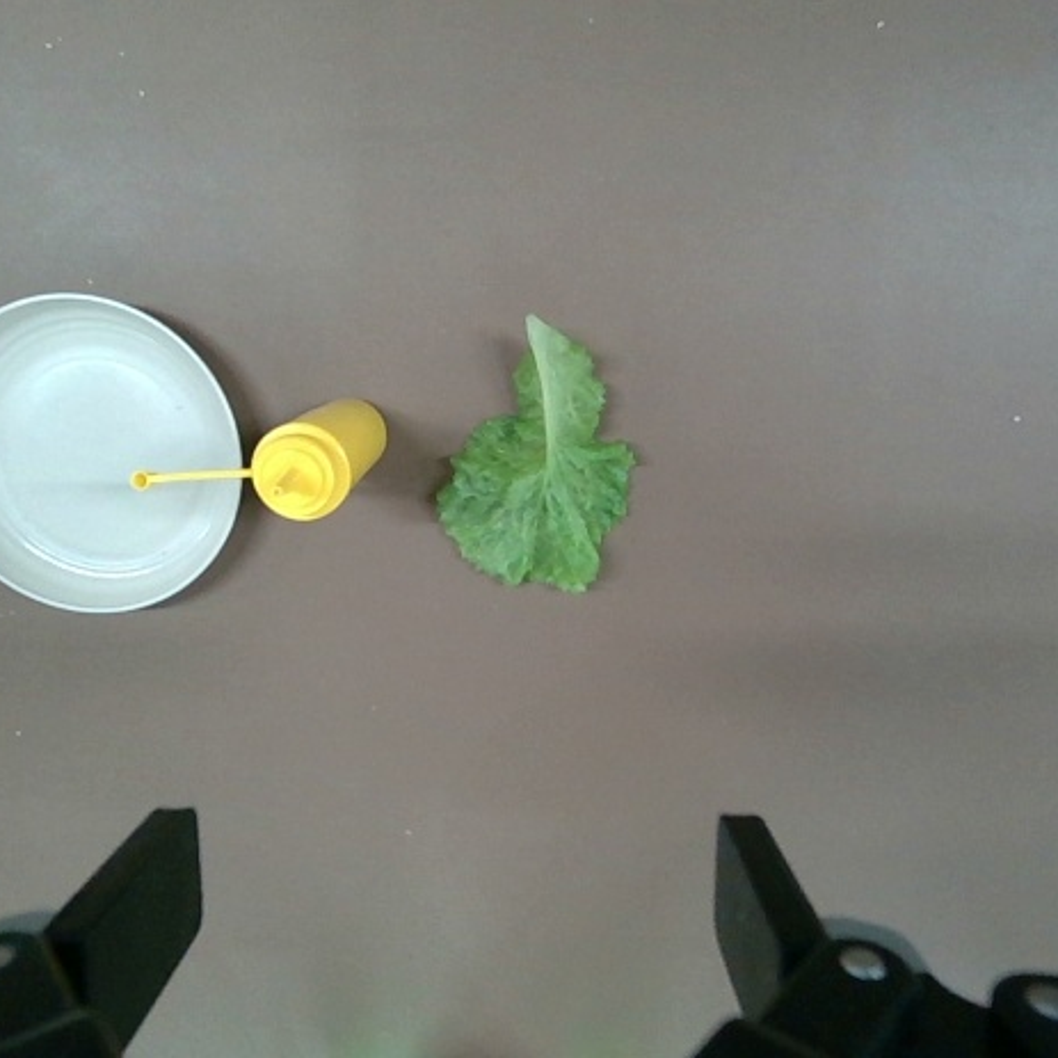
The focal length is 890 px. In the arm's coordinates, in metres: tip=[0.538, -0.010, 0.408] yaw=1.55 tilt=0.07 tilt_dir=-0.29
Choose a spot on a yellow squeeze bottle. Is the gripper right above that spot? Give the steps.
Yellow squeeze bottle: pixel (316, 458)
Spot straight below the gripper: (512, 493)
Offset right in the picture ≈ -0.088 m
Offset up in the picture ≈ 0.039 m
Picture right, in the arm's axes = (cos(yaw), sin(yaw)) = (cos(1.55), sin(1.55)) = (0.021, 1.000)
Picture up, in the arm's axes = (-sin(yaw), cos(yaw)) = (-1.000, 0.021)
Move = offset right × picture right + offset up × picture up = -0.088 × (0.021, 1.000) + 0.039 × (-1.000, 0.021) = (-0.041, -0.087) m
Goal = tip + move = (0.538, -0.010) + (-0.041, -0.087) = (0.497, -0.097) m
Distance to move = √((-0.041)² + (-0.087)²) = 0.096 m
Lined up (within 0.02 m)? 0.096 ≥ 0.02, so no
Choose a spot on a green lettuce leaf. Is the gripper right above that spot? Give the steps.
Green lettuce leaf: pixel (538, 476)
Spot straight below the gripper: (512, 493)
Offset right in the picture ≈ 0.016 m
Offset up in the picture ≈ 0.010 m
Picture right, in the arm's axes = (cos(yaw), sin(yaw)) = (cos(1.55), sin(1.55)) = (0.021, 1.000)
Picture up, in the arm's axes = (-sin(yaw), cos(yaw)) = (-1.000, 0.021)
Move = offset right × picture right + offset up × picture up = 0.016 × (0.021, 1.000) + 0.010 × (-1.000, 0.021) = (-0.010, 0.016) m
Goal = tip + move = (0.538, -0.010) + (-0.010, 0.016) = (0.528, 0.006) m
Distance to move = √((-0.010)² + 0.016²) = 0.019 m
Lined up (within 0.02 m)? 0.019 < 0.02, so yes
